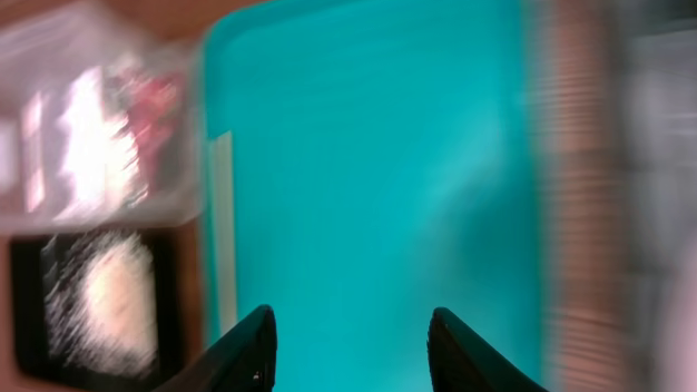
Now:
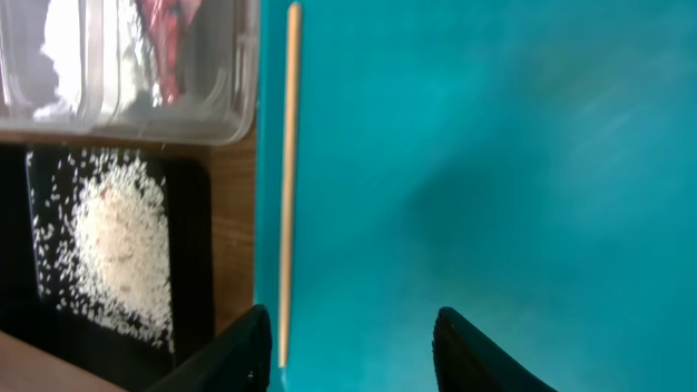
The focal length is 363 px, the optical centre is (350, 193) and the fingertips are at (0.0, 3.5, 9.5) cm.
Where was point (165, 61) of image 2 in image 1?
[148, 172]
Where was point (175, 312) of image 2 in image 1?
[157, 340]
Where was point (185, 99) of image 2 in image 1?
[160, 194]
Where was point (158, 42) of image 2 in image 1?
[144, 162]
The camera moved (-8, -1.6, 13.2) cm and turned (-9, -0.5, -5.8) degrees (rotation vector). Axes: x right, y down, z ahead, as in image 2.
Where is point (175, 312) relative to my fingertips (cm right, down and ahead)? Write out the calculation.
Match in image 1: (157, 340)
Lens distortion: small
Corrected for the turn = (157, 340) rotated by (9, 0.5, 5.8) degrees = (159, 258)
Parallax in y = 258 − 312 = -54 px
Pixels from centre = 258 − 193 = 65 px
Depth = (focal length × move down − pixels from centre × move ahead) / parallax = (363 × (-1.6) − 65 × 13.2) / (-54) = (-580.8 − 858) / (-54) = -1438.8 / (-54) = 26.6 cm
Right of the camera = (x − centre x) × depth / focal length = (175 − 350) × 26.6 / 363 = -12.8 cm
Down from the camera = (y − centre y) × depth / focal length = (312 − 193) × 26.6 / 363 = 8.7 cm
Offset = (right, down, depth) − fingertips = (-12.8, 8.7, 26.6) − (0.0, 3.5, 9.5) = (-12.8, 5.2, 17.1) cm
Between the fingers? no
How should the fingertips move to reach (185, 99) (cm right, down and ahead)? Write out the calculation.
Match in image 1: (160, 194)
Lens distortion: small
Corrected for the turn = (160, 194) rotated by (9, 0.5, 5.8) degrees = (165, 117)
Parallax in x = 165 − 185 = -20 px
Pixels from centre = 165 − 350 = -185 px
Depth = (focal length × move right − pixels from centre × move ahead) / parallax = (363 × (-8) − (-185) × 13.2) / (-20) = (-2904 − (-2442)) / (-20) = -462 / (-20) = 23.1 cm
Right of the camera ≈ -10.6 cm
Down from the camera ≈ -6.0 cm
Offset = (right, down, depth) − fingertips = (-10.6, -6.0, 23.1) − (0.0, 3.5, 9.5) = (-10.6, -9.5, 13.6) cm
Between the fingers? no
